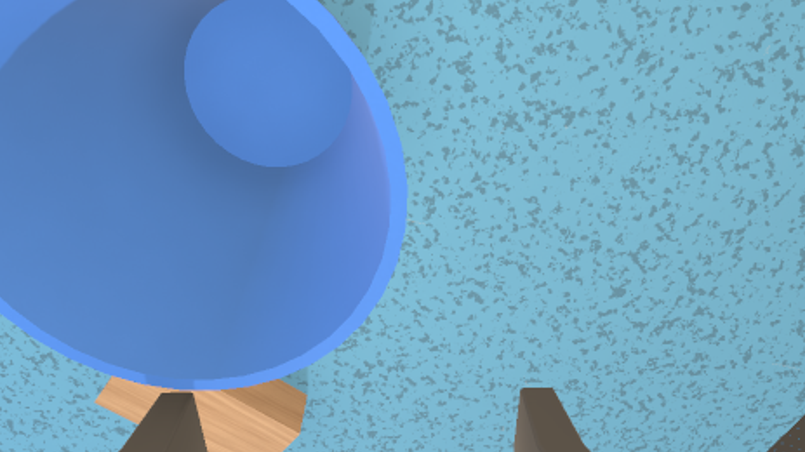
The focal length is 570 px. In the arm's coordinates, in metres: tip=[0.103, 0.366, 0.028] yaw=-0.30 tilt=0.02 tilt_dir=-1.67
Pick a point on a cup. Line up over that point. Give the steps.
Cup: pixel (153, 166)
Going straight down, the gripper lands at: (372, 235)
Offset right in the picture ≈ -0.060 m
Offset up in the picture ≈ 0.042 m
Picture right, in the arm's axes = (cos(yaw), sin(yaw)) = (cos(-0.30), sin(-0.30)) = (0.955, -0.296)
Picture up, in the arm's axes = (-sin(yaw), cos(yaw)) = (0.296, 0.955)
Move = offset right · picture right + offset up · picture up = -0.060 · (0.955, -0.296) + 0.042 · (0.296, 0.955) = (-0.045, 0.058) m
Target = tip + move = (0.103, 0.366) + (-0.045, 0.058) = (0.058, 0.424) m
Length of the move = √((-0.045)² + 0.058²) = 0.073 m
Lined up to begin with (within 0.02 m)? 0.073 ≥ 0.02, so no
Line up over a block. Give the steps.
Block: pixel (225, 419)
Going straight down, the gripper lands at: (372, 235)
Offset right in the picture ≈ -0.063 m
Offset up in the picture ≈ -0.072 m
Picture right, in the arm's axes = (cos(yaw), sin(yaw)) = (cos(-0.30), sin(-0.30)) = (0.955, -0.296)
Picture up, in the arm's axes = (-sin(yaw), cos(yaw)) = (0.296, 0.955)
Move = offset right · picture right + offset up · picture up = -0.063 · (0.955, -0.296) + (-0.072) · (0.296, 0.955) = (-0.081, -0.050) m
Target = tip + move = (0.103, 0.366) + (-0.081, -0.050) = (0.022, 0.316) m
Length of the move = √((-0.081)² + (-0.050)²) = 0.095 m
Lined up to begin with (within 0.02 m)? 0.095 ≥ 0.02, so no
